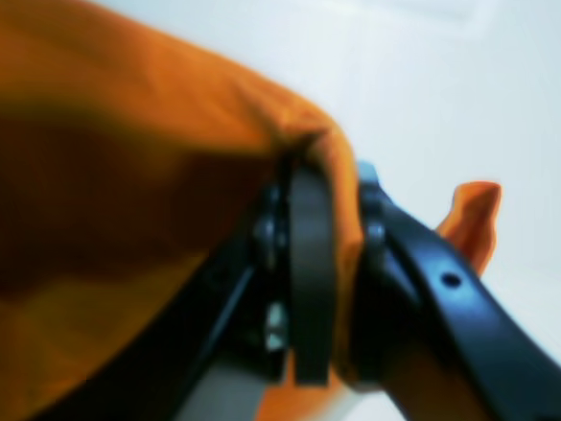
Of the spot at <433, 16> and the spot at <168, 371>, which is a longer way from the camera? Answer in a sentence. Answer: Comparing the spot at <168, 371> and the spot at <433, 16>, the more distant object is the spot at <433, 16>.
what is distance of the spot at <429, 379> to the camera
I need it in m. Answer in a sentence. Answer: The z-distance from the camera to the spot at <429, 379> is 0.074 m.
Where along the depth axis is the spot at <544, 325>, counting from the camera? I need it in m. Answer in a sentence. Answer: Measured from the camera, the spot at <544, 325> is 0.353 m away.
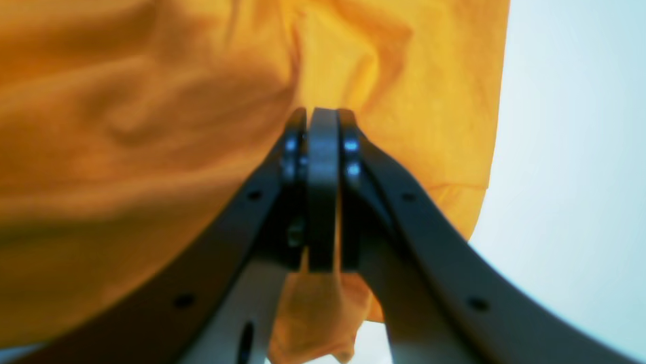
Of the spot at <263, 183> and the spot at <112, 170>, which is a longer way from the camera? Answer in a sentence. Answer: Comparing the spot at <112, 170> and the spot at <263, 183>, the more distant object is the spot at <112, 170>.
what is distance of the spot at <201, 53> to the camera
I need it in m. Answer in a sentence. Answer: The z-distance from the camera to the spot at <201, 53> is 0.162 m.
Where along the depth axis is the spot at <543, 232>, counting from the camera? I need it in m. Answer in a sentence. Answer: Measured from the camera, the spot at <543, 232> is 0.202 m away.
